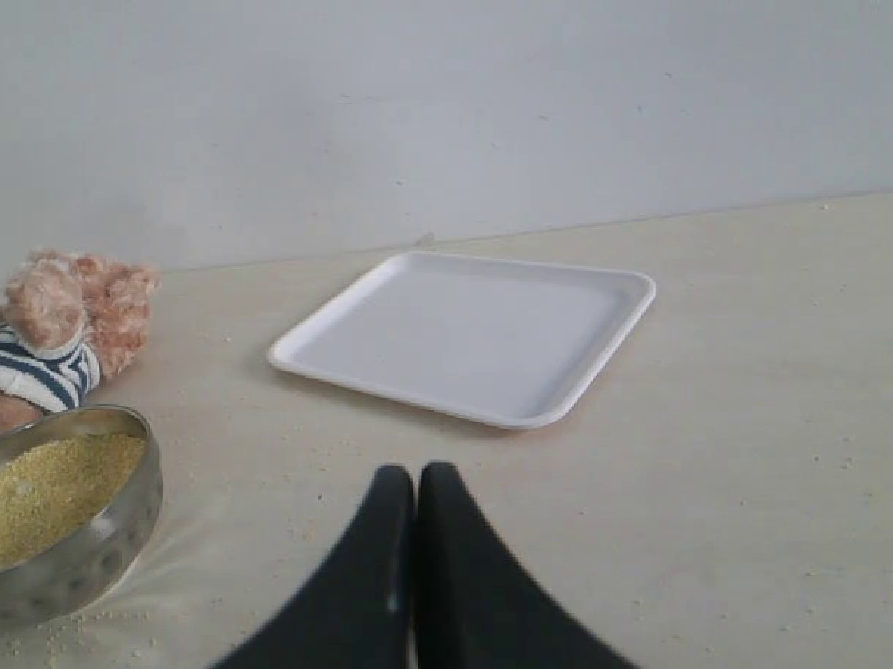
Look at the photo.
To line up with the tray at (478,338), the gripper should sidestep right.
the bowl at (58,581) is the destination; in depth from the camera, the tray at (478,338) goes closer
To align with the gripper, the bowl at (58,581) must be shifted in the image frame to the right.
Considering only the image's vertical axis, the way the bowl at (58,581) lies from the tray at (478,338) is down.
